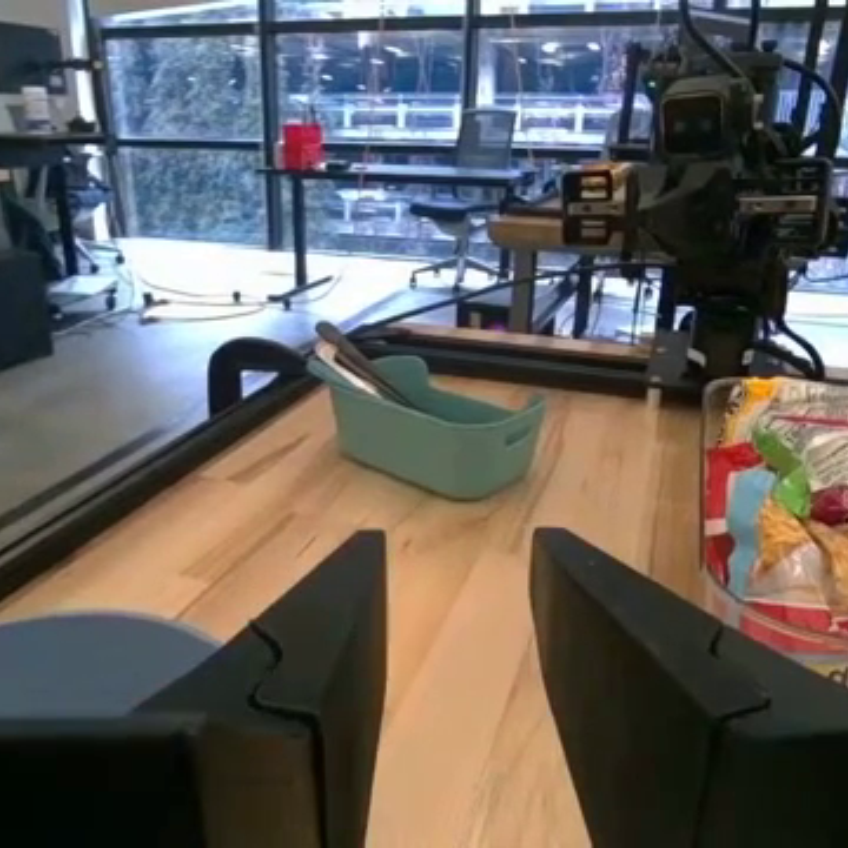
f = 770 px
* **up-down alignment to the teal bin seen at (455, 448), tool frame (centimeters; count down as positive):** 12.5
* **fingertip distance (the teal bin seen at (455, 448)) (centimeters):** 39.0
